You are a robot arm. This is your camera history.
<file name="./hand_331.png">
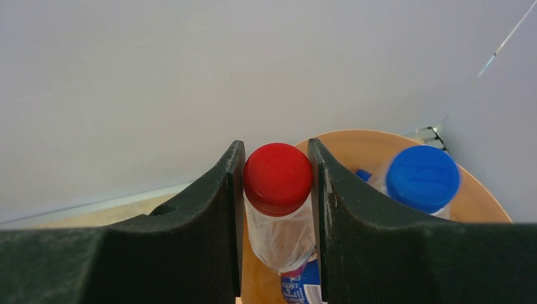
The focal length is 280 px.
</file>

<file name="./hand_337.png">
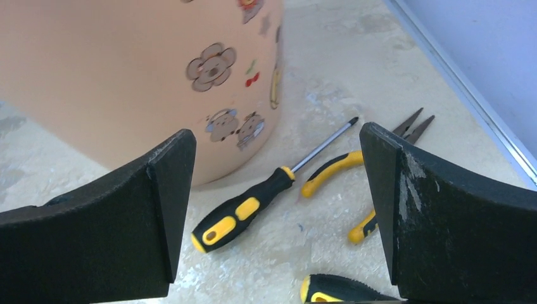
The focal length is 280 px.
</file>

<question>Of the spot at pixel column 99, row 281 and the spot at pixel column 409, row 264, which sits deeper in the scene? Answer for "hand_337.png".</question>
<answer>the spot at pixel column 409, row 264</answer>
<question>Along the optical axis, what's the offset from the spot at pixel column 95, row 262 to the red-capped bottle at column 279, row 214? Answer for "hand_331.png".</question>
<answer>92mm</answer>
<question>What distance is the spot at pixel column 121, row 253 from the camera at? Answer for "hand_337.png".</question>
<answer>72mm</answer>
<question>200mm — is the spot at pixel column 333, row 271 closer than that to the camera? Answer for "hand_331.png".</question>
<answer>yes</answer>
